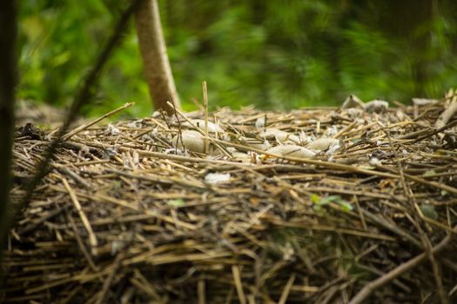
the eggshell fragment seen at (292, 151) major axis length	0.09 m
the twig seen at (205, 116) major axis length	0.15 m
